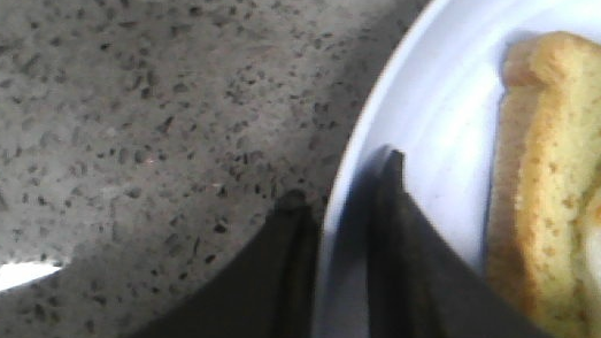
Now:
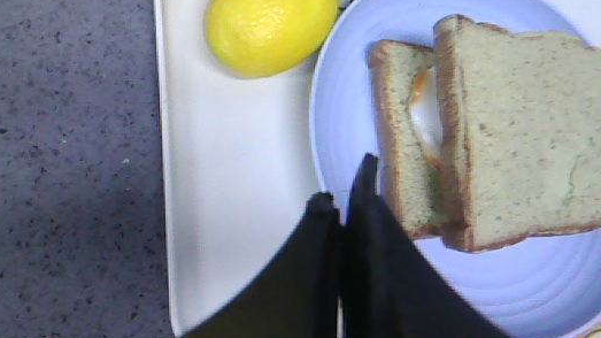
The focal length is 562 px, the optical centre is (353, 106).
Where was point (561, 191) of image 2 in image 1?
out of view
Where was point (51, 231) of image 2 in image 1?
out of view
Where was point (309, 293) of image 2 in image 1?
on the gripper
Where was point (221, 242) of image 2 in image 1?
out of view
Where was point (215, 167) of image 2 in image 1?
out of view
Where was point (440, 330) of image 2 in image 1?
on the gripper
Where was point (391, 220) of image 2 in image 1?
on the gripper
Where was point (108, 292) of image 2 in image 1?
out of view
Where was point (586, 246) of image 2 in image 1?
out of view
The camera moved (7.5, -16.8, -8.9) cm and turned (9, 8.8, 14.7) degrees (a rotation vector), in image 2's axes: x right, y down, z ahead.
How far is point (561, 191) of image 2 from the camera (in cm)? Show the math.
Match in image 1: out of view, so can't triangulate
Depth by eye ≈ 29.9 cm
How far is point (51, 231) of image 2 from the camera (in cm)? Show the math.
Match in image 1: out of view, so can't triangulate
Depth by eye ≈ 25.8 cm
